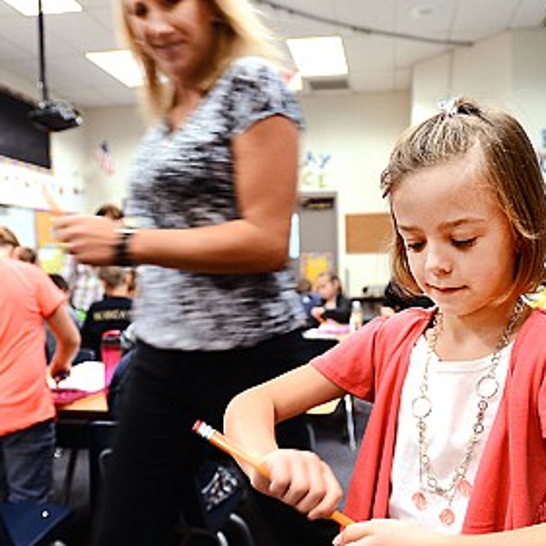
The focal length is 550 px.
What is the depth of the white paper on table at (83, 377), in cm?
272.5
